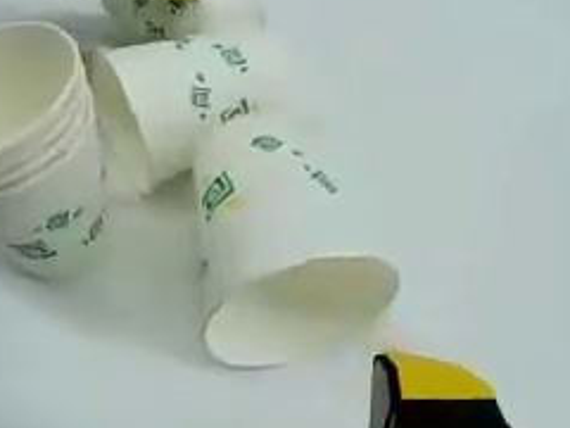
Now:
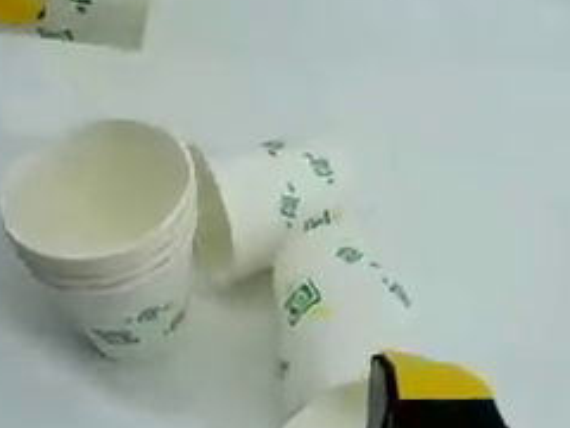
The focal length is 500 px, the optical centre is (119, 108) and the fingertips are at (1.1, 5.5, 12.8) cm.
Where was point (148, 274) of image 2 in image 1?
[43, 170]
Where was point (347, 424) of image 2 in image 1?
[276, 328]
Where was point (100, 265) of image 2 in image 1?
out of view
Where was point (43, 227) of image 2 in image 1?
out of view
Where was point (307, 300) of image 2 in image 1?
[221, 192]
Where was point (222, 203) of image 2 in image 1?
[124, 95]
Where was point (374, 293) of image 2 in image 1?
[295, 182]
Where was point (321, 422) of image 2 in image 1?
[246, 321]
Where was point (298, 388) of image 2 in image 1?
[218, 286]
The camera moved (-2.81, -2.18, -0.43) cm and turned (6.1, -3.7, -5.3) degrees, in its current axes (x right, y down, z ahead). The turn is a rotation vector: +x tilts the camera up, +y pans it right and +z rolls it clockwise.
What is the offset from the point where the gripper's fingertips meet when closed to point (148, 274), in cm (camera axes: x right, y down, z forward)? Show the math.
In image 1: (43, 170)
Lens distortion: small
Without the rotation = (43, 170) rotated by (-6.1, 3.7, 5.3) degrees = (67, 218)
Shift in x = 67 − 148 = -81 px
Pixels from centre = 67 − 119 = -52 px
Depth = (focal length × move right − pixels from centre × move ahead) ÷ shift = (500 × (-2.81) − (-52) × (-0.43)) ÷ (-81) = (-1405 − 22.36) ÷ (-81) = -1427.36 ÷ (-81) = 17.6 cm
Right of the camera ≈ 1.1 cm
Down from the camera ≈ 6.0 cm
From the fingertips = (right, down, depth) − fingertips = (1.1, 6.0, 17.6) − (1.1, 5.5, 12.8) = (0.0, 0.5, 4.8) cm
Is that point where the fingertips would close? no
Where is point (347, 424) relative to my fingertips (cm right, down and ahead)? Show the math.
In image 1: (276, 328)
Lens distortion: too large to triangulate
Depth ≈ 15.9 cm
Right of the camera ≈ 9.4 cm
Down from the camera ≈ 12.9 cm
From the fingertips = (right, down, depth) − fingertips = (9.4, 12.9, 15.9) − (1.1, 5.5, 12.8) = (8.3, 7.4, 3.1) cm
Is that point where the fingertips would close? no
